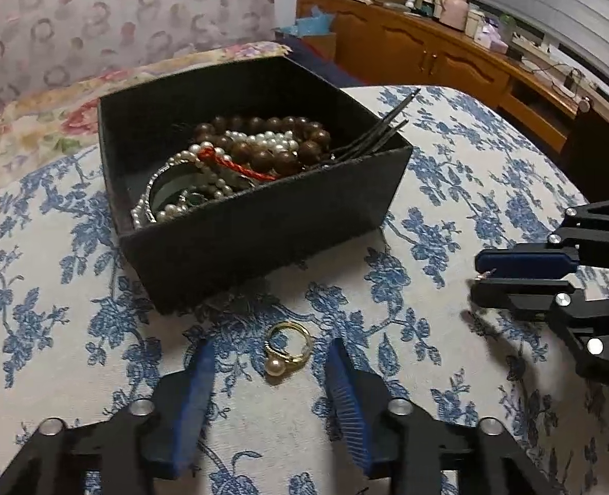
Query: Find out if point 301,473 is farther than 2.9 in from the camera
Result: yes
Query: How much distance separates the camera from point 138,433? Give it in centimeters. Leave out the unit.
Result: 6.1
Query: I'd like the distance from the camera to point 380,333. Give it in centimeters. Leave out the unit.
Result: 13.9
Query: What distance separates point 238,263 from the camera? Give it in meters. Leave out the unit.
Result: 0.129
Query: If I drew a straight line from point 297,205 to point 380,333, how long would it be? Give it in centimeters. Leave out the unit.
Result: 6.9
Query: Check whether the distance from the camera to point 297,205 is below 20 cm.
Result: yes
